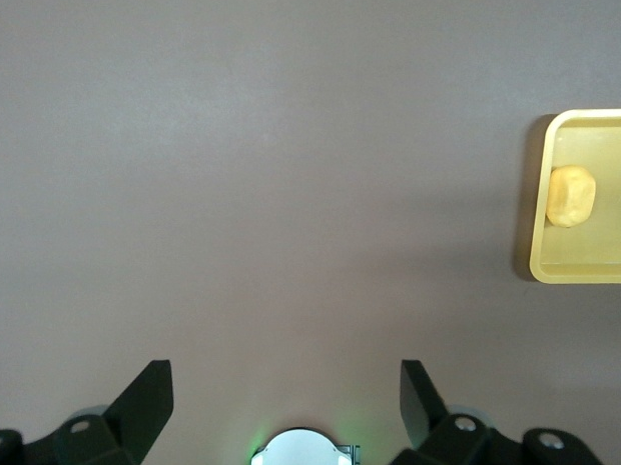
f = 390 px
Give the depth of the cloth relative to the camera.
No cloth in this image.

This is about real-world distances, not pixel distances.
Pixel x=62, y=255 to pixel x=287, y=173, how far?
Approx. 16.3 inches.

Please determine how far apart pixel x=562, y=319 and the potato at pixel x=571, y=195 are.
Approx. 8.5 inches.

